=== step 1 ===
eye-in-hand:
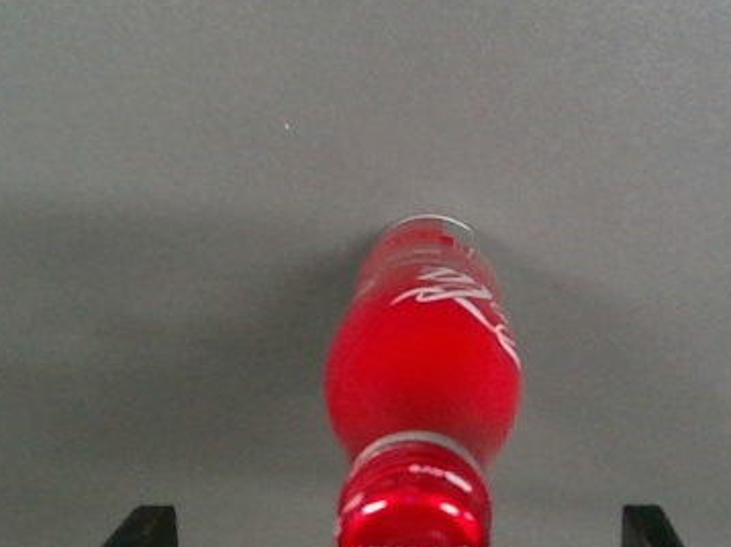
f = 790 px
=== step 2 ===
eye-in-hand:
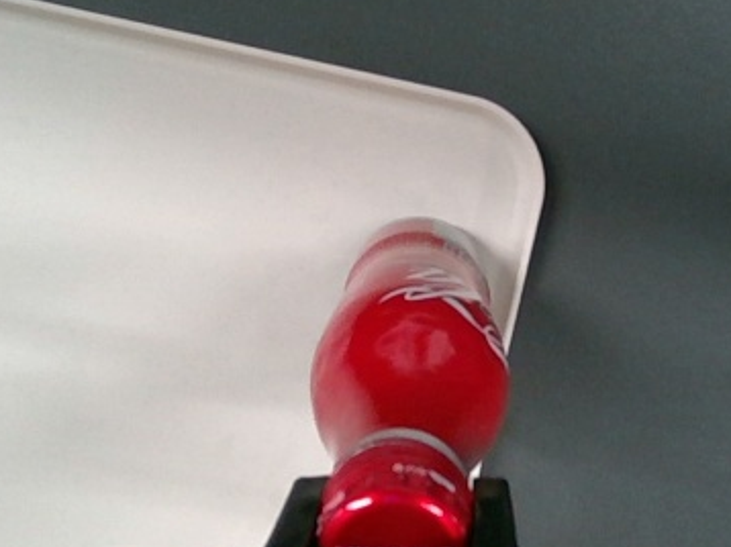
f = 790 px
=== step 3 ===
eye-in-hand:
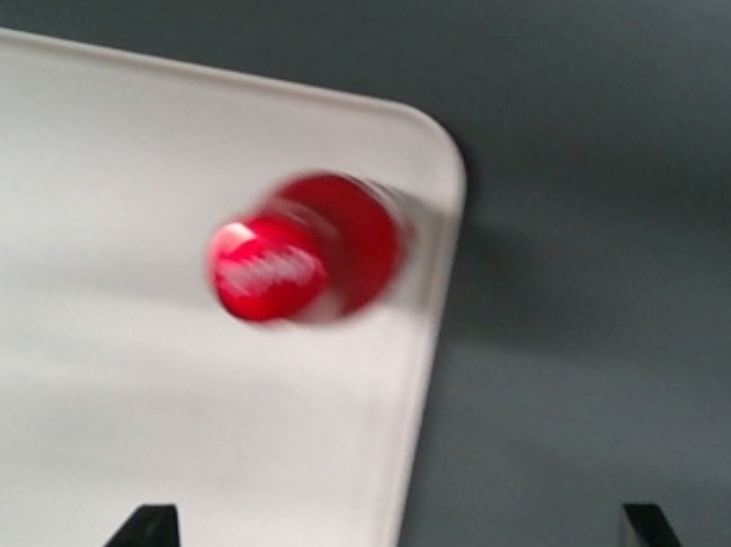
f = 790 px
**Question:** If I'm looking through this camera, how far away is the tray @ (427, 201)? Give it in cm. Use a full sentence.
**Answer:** As far as I can tell, the tray @ (427, 201) is 36.1 centimetres from the camera.

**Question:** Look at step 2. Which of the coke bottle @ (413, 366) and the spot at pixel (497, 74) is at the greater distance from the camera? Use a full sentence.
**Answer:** Checking the coke bottle @ (413, 366) against the spot at pixel (497, 74), the farther from the camera turns out to be the spot at pixel (497, 74).

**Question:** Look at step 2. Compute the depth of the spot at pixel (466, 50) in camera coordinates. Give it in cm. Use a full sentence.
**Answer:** The camera is separated from the spot at pixel (466, 50) by 30.9 centimetres.

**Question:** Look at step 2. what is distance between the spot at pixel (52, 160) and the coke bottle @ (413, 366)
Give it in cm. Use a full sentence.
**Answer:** distance from the spot at pixel (52, 160) to the coke bottle @ (413, 366) is roughly 21.8 centimetres

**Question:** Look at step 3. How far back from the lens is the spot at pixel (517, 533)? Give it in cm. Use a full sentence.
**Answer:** Measured from the camera, the spot at pixel (517, 533) is 37.2 centimetres away.

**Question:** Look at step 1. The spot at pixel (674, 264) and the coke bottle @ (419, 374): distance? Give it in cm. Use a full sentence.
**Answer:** The straight-line distance between the spot at pixel (674, 264) and the coke bottle @ (419, 374) is 17.6 centimetres.

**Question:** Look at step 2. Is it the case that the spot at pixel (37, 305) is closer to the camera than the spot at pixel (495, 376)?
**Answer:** no

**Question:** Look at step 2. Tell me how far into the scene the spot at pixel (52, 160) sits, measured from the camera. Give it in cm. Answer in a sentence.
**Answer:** The distance between the camera and the spot at pixel (52, 160) comes out to 33.1 centimetres.

